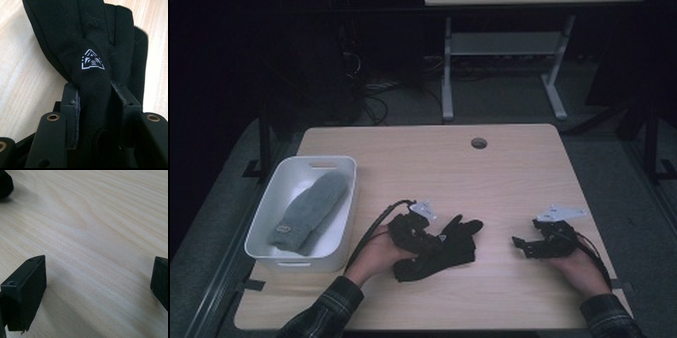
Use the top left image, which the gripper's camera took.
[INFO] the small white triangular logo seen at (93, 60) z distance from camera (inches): 4
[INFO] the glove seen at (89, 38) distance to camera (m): 0.11
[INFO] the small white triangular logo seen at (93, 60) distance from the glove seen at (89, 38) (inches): 1
